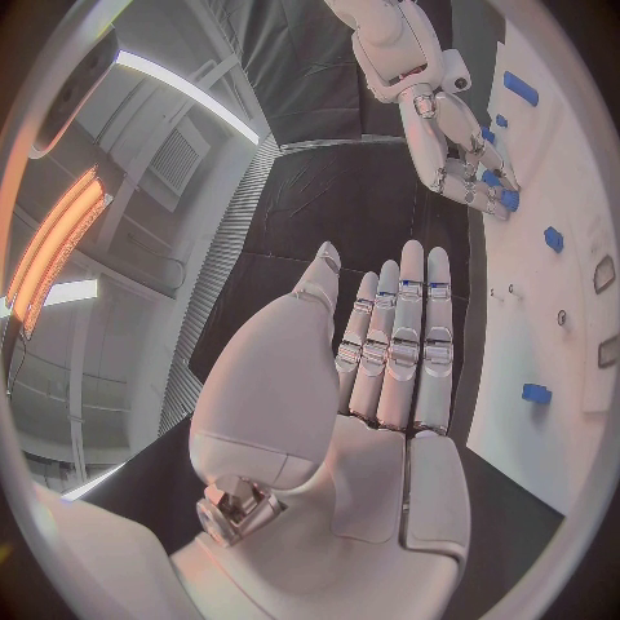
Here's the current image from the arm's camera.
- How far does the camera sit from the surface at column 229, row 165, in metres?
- 1.5 m
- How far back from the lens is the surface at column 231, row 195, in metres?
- 1.4 m
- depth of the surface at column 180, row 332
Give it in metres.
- 1.2 m
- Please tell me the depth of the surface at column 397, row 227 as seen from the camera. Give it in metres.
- 0.7 m
